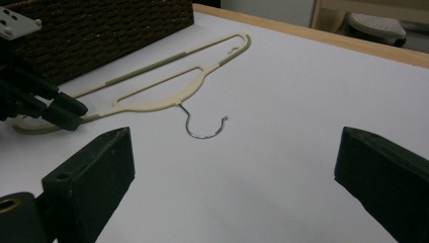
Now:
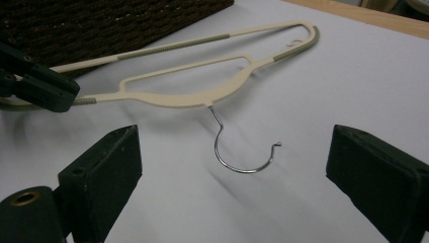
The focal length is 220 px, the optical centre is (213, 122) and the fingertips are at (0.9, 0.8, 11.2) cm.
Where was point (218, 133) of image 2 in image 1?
[187, 120]
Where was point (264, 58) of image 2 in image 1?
[212, 64]
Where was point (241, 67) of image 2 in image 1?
[197, 74]
